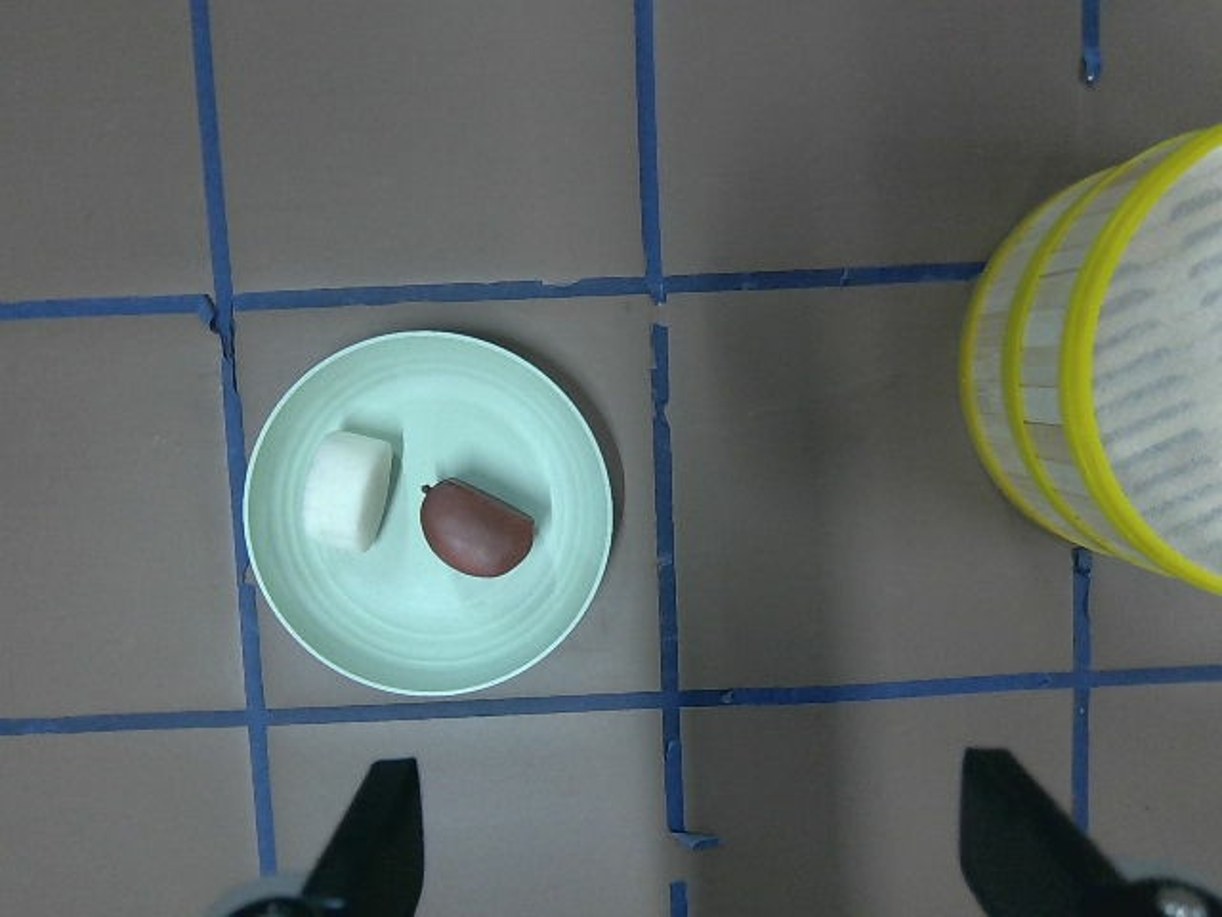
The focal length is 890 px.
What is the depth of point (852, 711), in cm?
52.2
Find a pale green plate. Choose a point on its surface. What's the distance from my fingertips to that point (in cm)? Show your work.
Where the fingertips would meet: pixel (684, 779), depth ~ 16.0 cm
Pale green plate: pixel (409, 625), depth ~ 50.8 cm
Forward = object depth - fingertip depth = 50.8 - 16.0 = 34.8 cm
Right of the fingertips ~ -13.1 cm
Down from the fingertips ~ 3.6 cm
Total distance = sqrt(forward**2 + right**2 + down**2) = sqrt(34.8**2 + (-13.1)**2 + 3.6**2) = 37.4 cm
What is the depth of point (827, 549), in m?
0.513
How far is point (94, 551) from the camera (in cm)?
50.8
